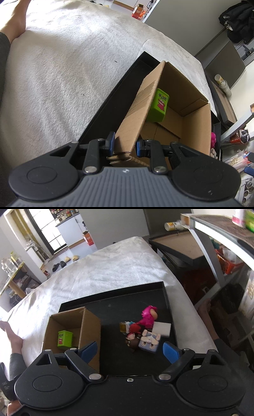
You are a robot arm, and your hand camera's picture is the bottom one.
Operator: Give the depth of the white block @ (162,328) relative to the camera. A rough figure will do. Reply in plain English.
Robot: The white block @ (162,328) sits 28 cm from the camera.
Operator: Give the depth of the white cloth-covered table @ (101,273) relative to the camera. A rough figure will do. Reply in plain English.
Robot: The white cloth-covered table @ (101,273) sits 50 cm from the camera.
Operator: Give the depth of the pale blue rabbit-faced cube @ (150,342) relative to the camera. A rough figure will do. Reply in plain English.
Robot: The pale blue rabbit-faced cube @ (150,342) sits 25 cm from the camera.
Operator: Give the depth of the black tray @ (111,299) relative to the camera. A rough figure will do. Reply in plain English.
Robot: The black tray @ (111,299) sits 39 cm from the camera.
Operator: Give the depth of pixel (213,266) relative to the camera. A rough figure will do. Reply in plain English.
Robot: Pixel (213,266) sits 34 cm from the camera.
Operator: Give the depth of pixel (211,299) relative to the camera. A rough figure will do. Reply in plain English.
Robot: Pixel (211,299) sits 54 cm from the camera.
